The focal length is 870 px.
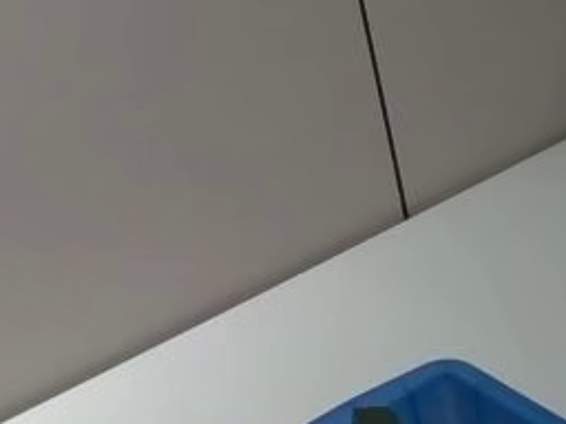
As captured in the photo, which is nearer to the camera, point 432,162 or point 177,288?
point 177,288

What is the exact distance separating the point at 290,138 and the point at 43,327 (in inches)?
8.81

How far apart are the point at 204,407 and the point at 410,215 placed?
261 millimetres

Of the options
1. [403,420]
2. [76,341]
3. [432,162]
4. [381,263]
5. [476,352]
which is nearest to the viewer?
[403,420]

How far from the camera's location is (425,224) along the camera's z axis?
0.702 metres

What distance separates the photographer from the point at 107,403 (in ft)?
1.865

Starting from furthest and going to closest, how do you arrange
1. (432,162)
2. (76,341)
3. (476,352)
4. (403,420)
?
(432,162), (76,341), (476,352), (403,420)

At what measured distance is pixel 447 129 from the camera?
2.368 feet

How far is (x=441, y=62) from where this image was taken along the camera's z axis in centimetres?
70.2

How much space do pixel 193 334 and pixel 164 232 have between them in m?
0.076

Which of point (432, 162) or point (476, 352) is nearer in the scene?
point (476, 352)

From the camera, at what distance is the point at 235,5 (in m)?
0.595

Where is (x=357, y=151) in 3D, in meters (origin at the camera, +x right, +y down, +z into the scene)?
(0.054, -0.047, 0.681)

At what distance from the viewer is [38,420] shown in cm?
56.4

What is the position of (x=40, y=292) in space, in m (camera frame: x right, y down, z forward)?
(-0.162, 0.055, 0.571)

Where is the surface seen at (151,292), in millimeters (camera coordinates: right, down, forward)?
(-94, 57, 616)

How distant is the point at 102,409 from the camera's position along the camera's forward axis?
0.561 m

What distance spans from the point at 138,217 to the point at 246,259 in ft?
0.316

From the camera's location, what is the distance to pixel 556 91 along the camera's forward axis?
773 millimetres

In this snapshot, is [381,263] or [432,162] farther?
[432,162]

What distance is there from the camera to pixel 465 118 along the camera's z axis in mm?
729

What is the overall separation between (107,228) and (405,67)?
26.3 centimetres

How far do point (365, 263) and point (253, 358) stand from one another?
0.129m
